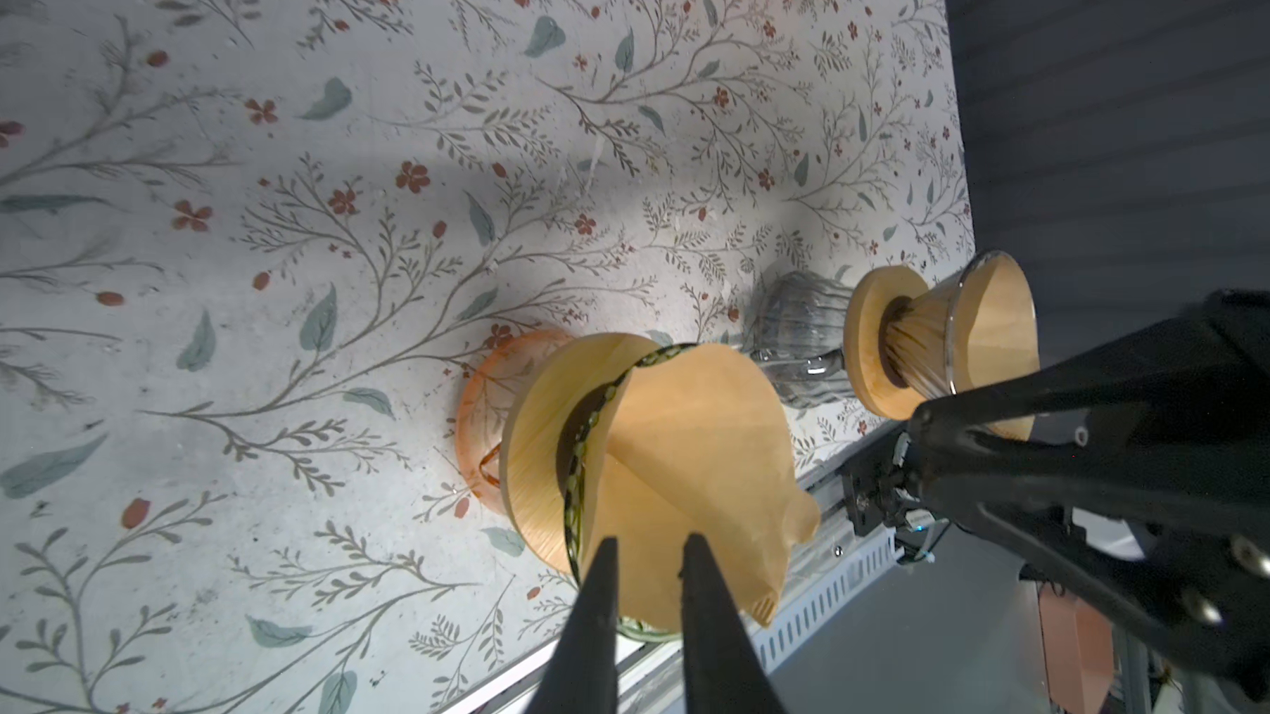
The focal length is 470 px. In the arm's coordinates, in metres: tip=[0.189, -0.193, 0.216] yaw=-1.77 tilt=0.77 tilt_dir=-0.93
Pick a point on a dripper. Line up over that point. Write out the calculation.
Dripper: at (531, 448)
Spot straight below the gripper: (445, 416)
Gap right in the image ≈ 0.015 m
Gap up in the image ≈ 0.000 m
Image right, in the arm's axes = (cos(yaw), sin(yaw)) = (cos(-1.77), sin(-1.77)) = (-0.198, -0.980)
Image up, in the arm's axes = (-sin(yaw), cos(yaw)) = (0.980, -0.198)
Move = gap right * image right + gap up * image up = 0.015 * (-0.198, -0.980) + 0.000 * (0.980, -0.198) = (-0.003, -0.015) m
New position = tip + move = (0.189, -0.193) + (-0.003, -0.015) = (0.186, -0.208) m
Distance to move = sqrt((-0.003)^2 + (-0.015)^2) = 0.015 m
Lined up to begin with (within 0.02 m)? 0.015 < 0.02, so yes
